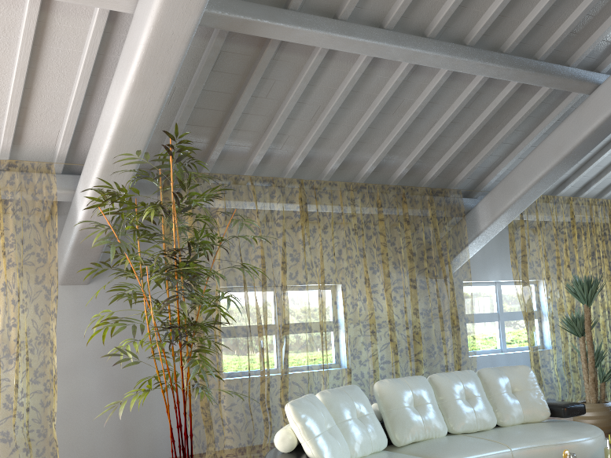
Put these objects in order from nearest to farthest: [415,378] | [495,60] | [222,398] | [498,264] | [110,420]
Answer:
[415,378]
[495,60]
[110,420]
[498,264]
[222,398]

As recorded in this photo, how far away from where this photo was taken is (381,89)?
20.1 ft

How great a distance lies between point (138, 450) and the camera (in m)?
6.39

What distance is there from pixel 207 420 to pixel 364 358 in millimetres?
5465

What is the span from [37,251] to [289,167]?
6.61 metres

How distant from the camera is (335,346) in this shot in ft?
35.8

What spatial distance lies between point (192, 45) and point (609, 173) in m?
5.76

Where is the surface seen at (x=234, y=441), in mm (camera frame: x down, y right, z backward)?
(3235, -1079, -10572)

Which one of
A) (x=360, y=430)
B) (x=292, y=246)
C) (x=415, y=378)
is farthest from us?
(x=292, y=246)

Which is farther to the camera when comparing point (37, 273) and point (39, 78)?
point (37, 273)

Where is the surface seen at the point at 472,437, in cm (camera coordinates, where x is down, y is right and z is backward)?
(137, 110, -459)

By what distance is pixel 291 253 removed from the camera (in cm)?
1175

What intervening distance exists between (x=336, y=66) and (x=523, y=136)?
107 inches

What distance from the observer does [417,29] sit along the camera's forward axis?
18.4 feet

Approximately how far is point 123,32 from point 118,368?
3.12 m

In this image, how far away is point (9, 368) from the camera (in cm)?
1079

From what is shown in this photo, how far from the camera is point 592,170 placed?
28.0ft

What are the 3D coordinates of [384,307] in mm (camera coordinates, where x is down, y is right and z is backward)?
(1332, 1330, -11835)

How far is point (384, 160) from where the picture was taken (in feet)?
23.2

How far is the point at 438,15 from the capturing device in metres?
5.52

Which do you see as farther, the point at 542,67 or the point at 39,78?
the point at 542,67

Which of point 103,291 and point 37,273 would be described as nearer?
point 103,291

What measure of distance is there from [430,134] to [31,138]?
144 inches
